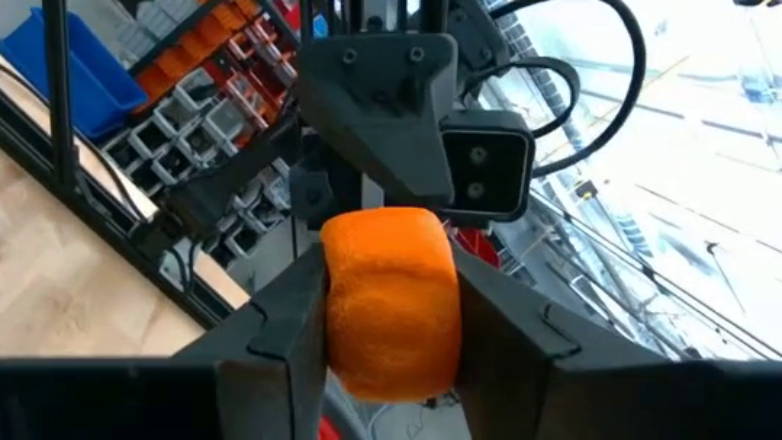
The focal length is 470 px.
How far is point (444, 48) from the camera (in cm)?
17.0
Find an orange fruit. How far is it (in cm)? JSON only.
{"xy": [392, 298], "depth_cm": 8.5}
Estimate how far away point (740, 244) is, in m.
3.755
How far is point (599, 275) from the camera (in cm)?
535.0
